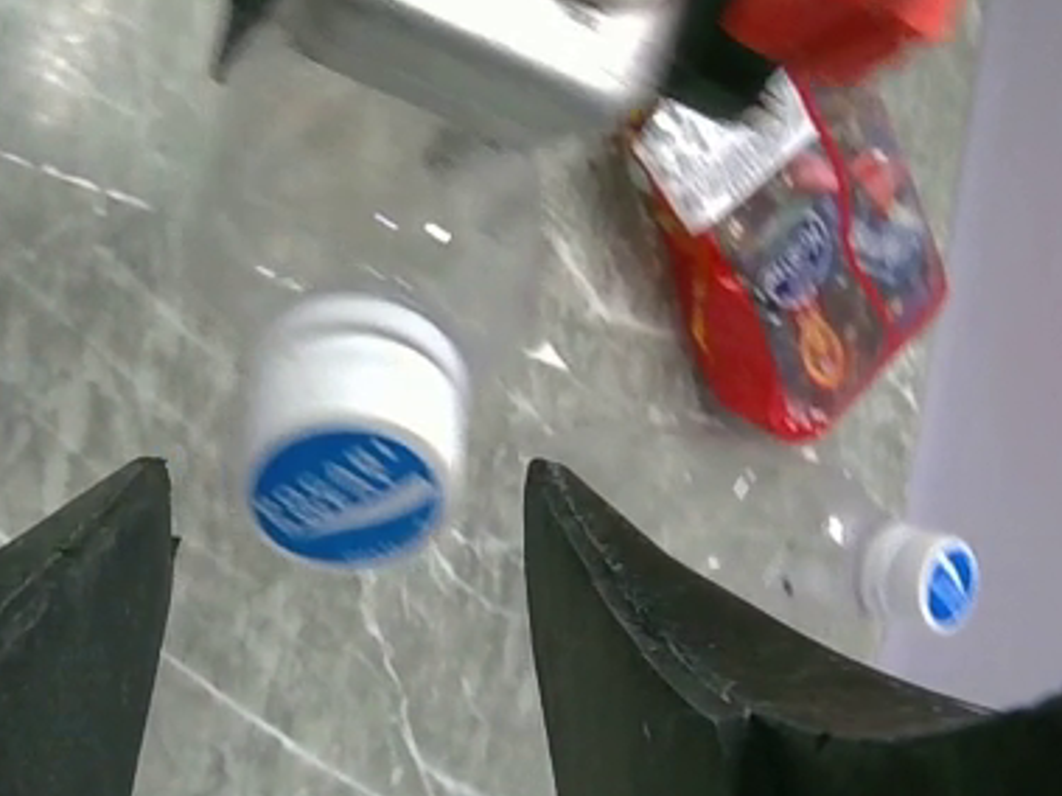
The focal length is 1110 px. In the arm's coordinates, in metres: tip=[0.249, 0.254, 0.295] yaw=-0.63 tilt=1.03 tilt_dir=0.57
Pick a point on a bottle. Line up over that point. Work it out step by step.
Bottle: pixel (371, 231)
Going straight down, the gripper lands at: (343, 486)
Offset right in the image ~ 0.009 m
Offset up in the image ~ 0.036 m
Image right, in the arm's axes = (cos(yaw), sin(yaw)) = (cos(-0.63), sin(-0.63)) = (0.808, -0.589)
Image up, in the arm's axes = (-sin(yaw), cos(yaw)) = (0.589, 0.808)
Move = offset right * image right + offset up * image up = 0.009 * (0.808, -0.589) + 0.036 * (0.589, 0.808) = (0.028, 0.024) m
New position = tip + move = (0.249, 0.254) + (0.028, 0.024) = (0.277, 0.278) m
Distance to move = sqrt(0.028**2 + 0.024**2) = 0.037 m
Lined up to begin with (within 0.02 m)? 0.037 >= 0.02, so no
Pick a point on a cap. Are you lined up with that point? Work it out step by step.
Cap: pixel (357, 382)
Going straight down, the gripper lands at: (343, 486)
Offset right in the image ~ -0.005 m
Offset up in the image ~ 0.014 m
Image right, in the arm's axes = (cos(yaw), sin(yaw)) = (cos(-0.63), sin(-0.63)) = (0.808, -0.589)
Image up, in the arm's axes = (-sin(yaw), cos(yaw)) = (0.589, 0.808)
Move = offset right * image right + offset up * image up = -0.005 * (0.808, -0.589) + 0.014 * (0.589, 0.808) = (0.004, 0.014) m
New position = tip + move = (0.249, 0.254) + (0.004, 0.014) = (0.253, 0.268) m
Distance to move = sqrt(0.004**2 + 0.014**2) = 0.015 m
Lined up (within 0.02 m)? 0.015 < 0.02, so yes
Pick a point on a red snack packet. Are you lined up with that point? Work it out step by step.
Red snack packet: pixel (788, 208)
Going straight down, the gripper lands at: (343, 486)
Offset right in the image ~ 0.369 m
Offset up in the image ~ 0.105 m
Image right, in the arm's axes = (cos(yaw), sin(yaw)) = (cos(-0.63), sin(-0.63)) = (0.808, -0.589)
Image up, in the arm's axes = (-sin(yaw), cos(yaw)) = (0.589, 0.808)
Move = offset right * image right + offset up * image up = 0.369 * (0.808, -0.589) + 0.105 * (0.589, 0.808) = (0.360, -0.133) m
New position = tip + move = (0.249, 0.254) + (0.360, -0.133) = (0.609, 0.121) m
Distance to move = sqrt(0.360**2 + (-0.133)**2) = 0.384 m
Lined up (within 0.02 m)? 0.384 >= 0.02, so no
